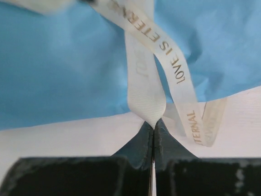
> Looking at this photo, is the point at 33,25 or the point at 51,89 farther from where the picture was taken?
The point at 51,89.
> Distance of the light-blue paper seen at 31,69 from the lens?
19.4 cm.
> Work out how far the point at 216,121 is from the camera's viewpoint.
26.4 cm.
